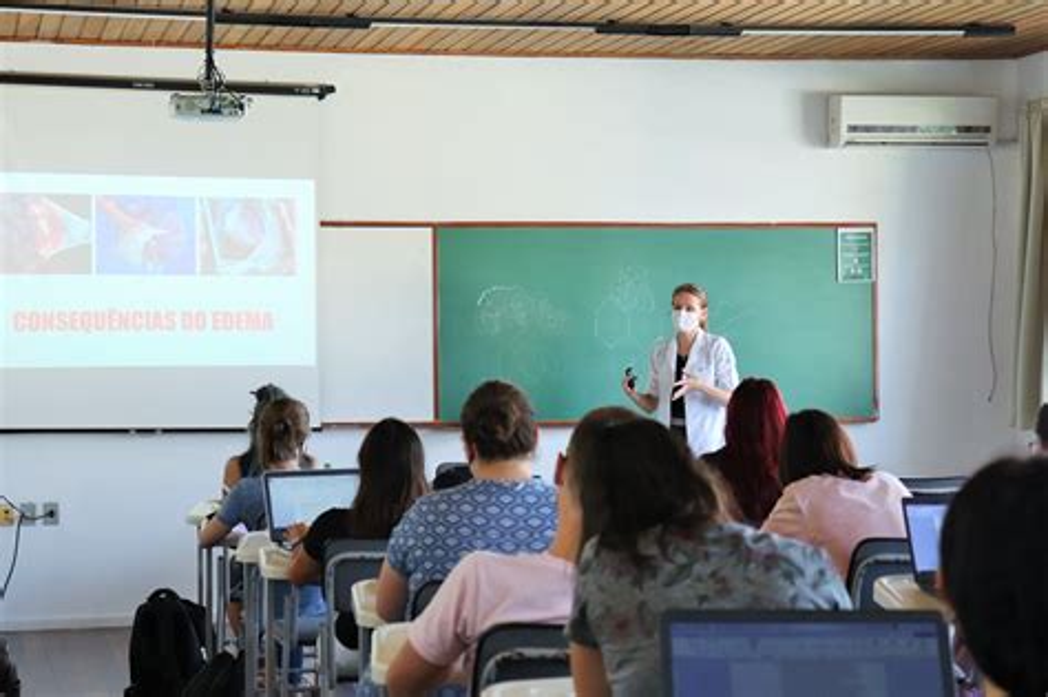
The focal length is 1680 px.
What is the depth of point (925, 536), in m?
3.988
